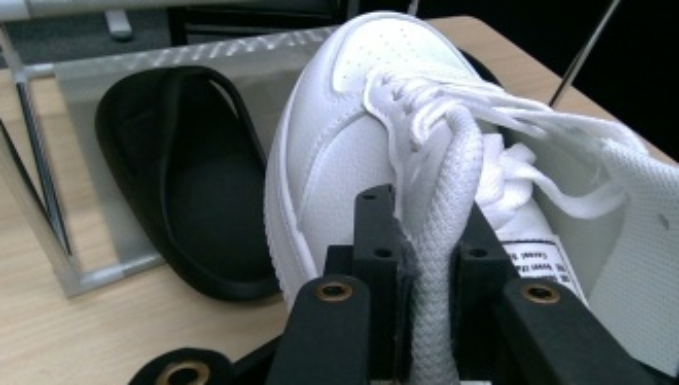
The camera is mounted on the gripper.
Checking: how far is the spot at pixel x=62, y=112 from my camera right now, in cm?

42.2

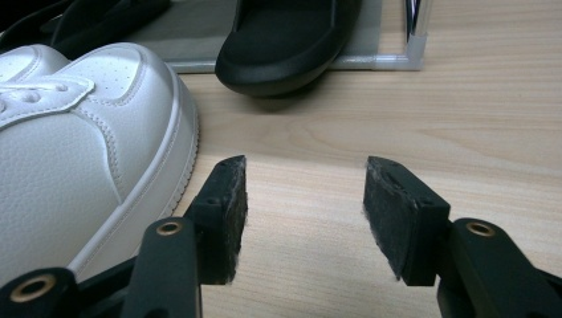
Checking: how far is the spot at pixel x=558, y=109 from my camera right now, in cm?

16.7

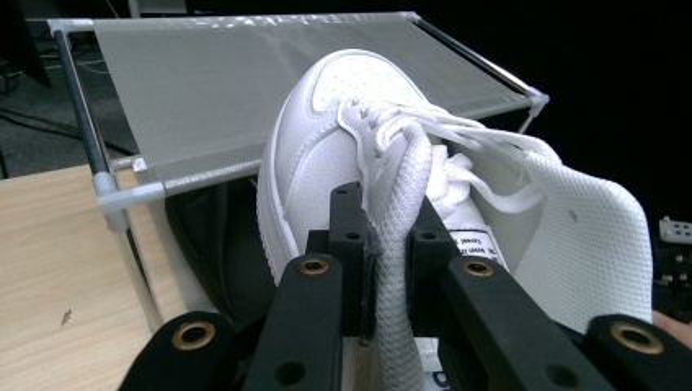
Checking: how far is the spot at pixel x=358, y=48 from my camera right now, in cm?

45.6

